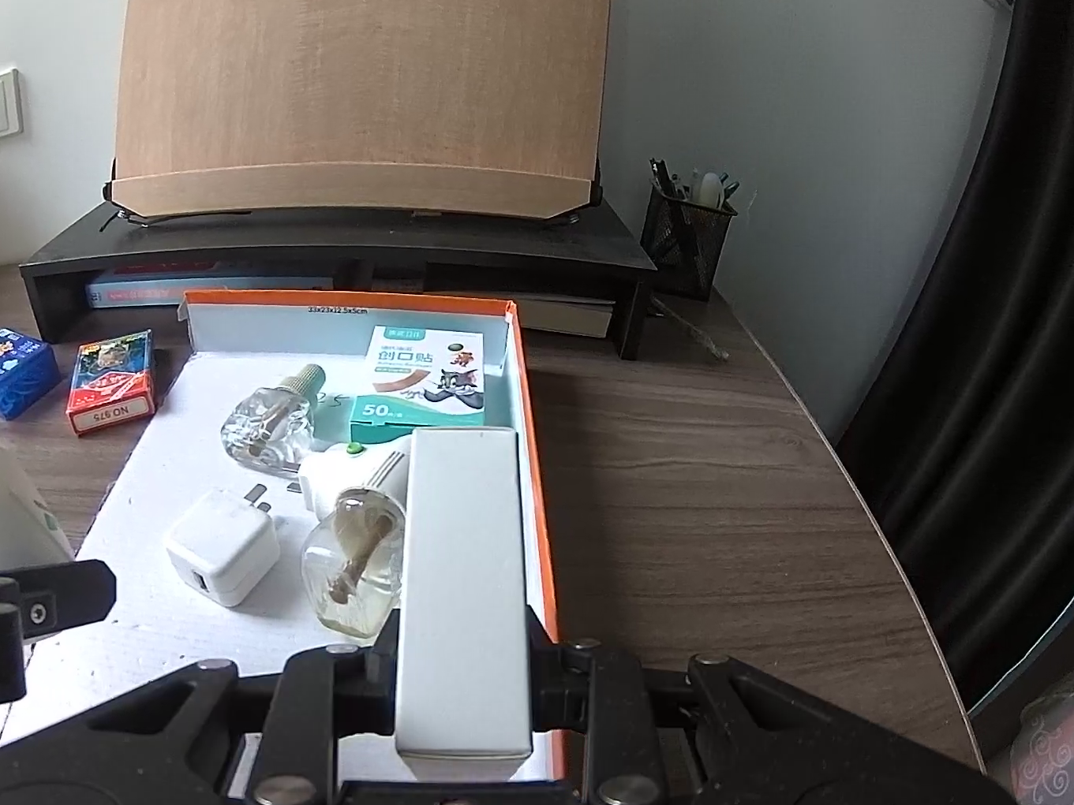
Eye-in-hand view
Operator: In this wrist photo, which way must the white charger cube near (223, 550) be shifted sideways to sit at the horizontal centre?
Robot: right
Operator: Compared with the white charger cube near (223, 550), is the long white box near (463, 590) farther from the camera or closer to it?
Robot: closer
Operator: Which way must the white charger cube near (223, 550) move to reach the long white box near (463, 590), left or right?
Robot: right
Operator: The long white box near (463, 590) is where the teal plaster box near (424, 388) needs to go. Does it have to move closer to the camera or farther from the camera?
Robot: closer
Operator: Left or right: which way does the white charger cube near (223, 550) travel to reach the teal plaster box near (424, 388) in this shot?
Robot: right
Operator: To reach the white charger cube near (223, 550), which vertical direction in the picture must the teal plaster box near (424, 388) travel?
Robot: down
